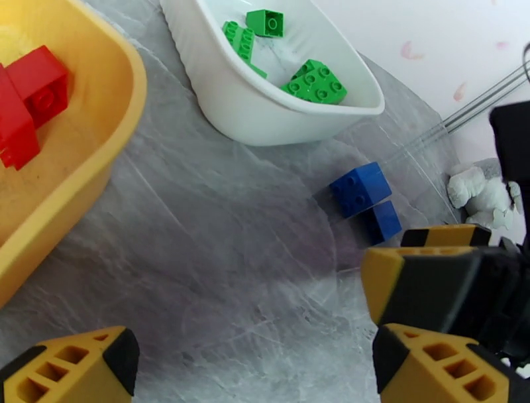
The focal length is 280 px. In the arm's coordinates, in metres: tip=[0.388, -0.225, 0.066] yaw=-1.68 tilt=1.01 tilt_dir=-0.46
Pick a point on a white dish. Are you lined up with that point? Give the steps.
White dish: pixel (245, 105)
Where the gripper would land, going straight down: (208, 338)
Gap right in the picture ≈ -0.003 m
Gap up in the picture ≈ 0.122 m
Picture right, in the arm's axes = (cos(yaw), sin(yaw)) = (cos(-1.68), sin(-1.68)) = (-0.109, -0.994)
Picture up, in the arm's axes = (-sin(yaw), cos(yaw)) = (0.994, -0.109)
Move = gap right · picture right + gap up · picture up = -0.003 · (-0.109, -0.994) + 0.122 · (0.994, -0.109) = (0.122, -0.010) m
Target = tip + move = (0.388, -0.225) + (0.122, -0.010) = (0.510, -0.235) m
Distance to move = √(0.122² + (-0.010)²) = 0.122 m
Lined up (within 0.02 m)? 0.122 ≥ 0.02, so no
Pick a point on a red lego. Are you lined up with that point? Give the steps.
Red lego: pixel (45, 73)
Where the gripper would land, going straight down: (208, 338)
Gap right in the picture ≈ -0.124 m
Gap up in the picture ≈ 0.115 m
Picture right, in the arm's axes = (cos(yaw), sin(yaw)) = (cos(-1.68), sin(-1.68)) = (-0.109, -0.994)
Picture up, in the arm's axes = (-sin(yaw), cos(yaw)) = (0.994, -0.109)
Move = gap right · picture right + gap up · picture up = -0.124 · (-0.109, -0.994) + 0.115 · (0.994, -0.109) = (0.128, 0.111) m
Target = tip + move = (0.388, -0.225) + (0.128, 0.111) = (0.516, -0.114) m
Distance to move = √(0.128² + 0.111²) = 0.169 m
Lined up (within 0.02 m)? 0.169 ≥ 0.02, so no
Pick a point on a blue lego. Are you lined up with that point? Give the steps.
Blue lego: pixel (363, 186)
Where the gripper would land, going straight down: (208, 338)
Gap right in the picture ≈ 0.103 m
Gap up in the picture ≈ 0.105 m
Picture right, in the arm's axes = (cos(yaw), sin(yaw)) = (cos(-1.68), sin(-1.68)) = (-0.109, -0.994)
Picture up, in the arm's axes = (-sin(yaw), cos(yaw)) = (0.994, -0.109)
Move = gap right · picture right + gap up · picture up = 0.103 · (-0.109, -0.994) + 0.105 · (0.994, -0.109) = (0.093, -0.114) m
Target = tip + move = (0.388, -0.225) + (0.093, -0.114) = (0.481, -0.339) m
Distance to move = √(0.093² + (-0.114)²) = 0.147 m
Lined up (within 0.02 m)? 0.147 ≥ 0.02, so no
